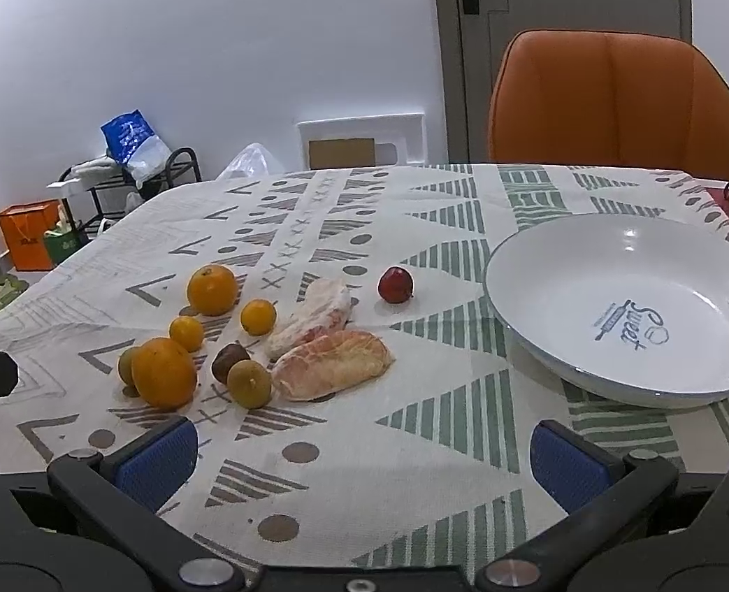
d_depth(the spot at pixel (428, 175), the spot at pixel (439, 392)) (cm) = 31.2
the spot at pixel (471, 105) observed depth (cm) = 168.4
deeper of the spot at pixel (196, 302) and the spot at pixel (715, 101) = spot at pixel (715, 101)
